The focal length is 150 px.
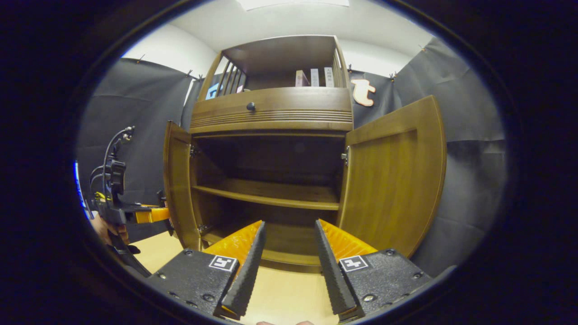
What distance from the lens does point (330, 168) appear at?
70.5 cm

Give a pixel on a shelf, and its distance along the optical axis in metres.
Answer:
[271,194], 0.491 metres

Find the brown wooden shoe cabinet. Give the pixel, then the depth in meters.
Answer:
[271, 110], 0.375 meters

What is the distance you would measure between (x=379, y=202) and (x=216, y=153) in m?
0.651

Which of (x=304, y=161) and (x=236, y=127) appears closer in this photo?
(x=236, y=127)

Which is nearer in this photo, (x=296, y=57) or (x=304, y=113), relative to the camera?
(x=304, y=113)

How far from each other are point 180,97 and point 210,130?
0.949 meters

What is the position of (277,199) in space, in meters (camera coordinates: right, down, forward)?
(-0.041, 0.120, 0.442)

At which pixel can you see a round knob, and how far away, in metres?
(251, 106), 0.368 metres

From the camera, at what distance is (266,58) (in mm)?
582

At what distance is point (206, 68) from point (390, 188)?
164.8 cm

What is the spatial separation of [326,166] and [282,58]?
716 mm

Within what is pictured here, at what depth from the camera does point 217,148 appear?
0.615 meters

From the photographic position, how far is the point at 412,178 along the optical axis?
0.118 m

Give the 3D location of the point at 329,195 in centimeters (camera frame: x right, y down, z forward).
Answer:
(14.5, 12.5, 50.7)

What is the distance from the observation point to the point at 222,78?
51.2 centimetres

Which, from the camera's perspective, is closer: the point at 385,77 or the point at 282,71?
the point at 282,71

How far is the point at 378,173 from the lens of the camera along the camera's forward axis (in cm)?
20.3

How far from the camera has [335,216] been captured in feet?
1.467

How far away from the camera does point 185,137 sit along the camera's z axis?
0.377 m
